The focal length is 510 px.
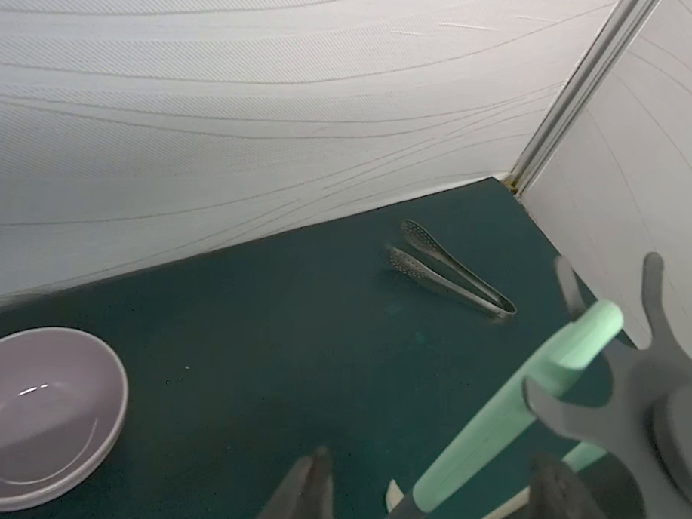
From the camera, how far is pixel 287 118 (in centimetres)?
49.5

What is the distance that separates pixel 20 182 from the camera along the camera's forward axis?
42.7 cm

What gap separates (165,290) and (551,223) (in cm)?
57.9

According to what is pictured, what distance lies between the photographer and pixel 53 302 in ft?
1.696

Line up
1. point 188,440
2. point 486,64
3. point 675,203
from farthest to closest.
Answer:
point 675,203 > point 486,64 > point 188,440

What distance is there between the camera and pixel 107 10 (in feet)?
1.142

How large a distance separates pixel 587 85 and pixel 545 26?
5.89 inches

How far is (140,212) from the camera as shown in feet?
1.657

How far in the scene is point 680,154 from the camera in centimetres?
58.9

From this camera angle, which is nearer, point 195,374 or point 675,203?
point 195,374

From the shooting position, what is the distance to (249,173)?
1.741 feet

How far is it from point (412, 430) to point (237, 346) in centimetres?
18.9

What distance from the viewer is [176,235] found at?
552 mm

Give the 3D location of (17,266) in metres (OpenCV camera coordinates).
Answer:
(-0.273, 0.001, 0.491)

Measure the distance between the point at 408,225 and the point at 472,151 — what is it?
0.516ft

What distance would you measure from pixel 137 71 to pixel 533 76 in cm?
47.1

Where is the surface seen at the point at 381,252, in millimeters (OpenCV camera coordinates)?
(49, -12, 644)

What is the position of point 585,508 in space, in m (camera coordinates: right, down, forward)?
(0.036, 0.035, 0.076)

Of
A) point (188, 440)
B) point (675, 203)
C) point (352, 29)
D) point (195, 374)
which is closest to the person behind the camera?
point (352, 29)

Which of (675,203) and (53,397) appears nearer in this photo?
(53,397)

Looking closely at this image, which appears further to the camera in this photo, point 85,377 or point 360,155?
point 360,155

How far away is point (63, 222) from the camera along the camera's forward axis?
18.78 inches

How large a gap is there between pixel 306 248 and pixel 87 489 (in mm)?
288
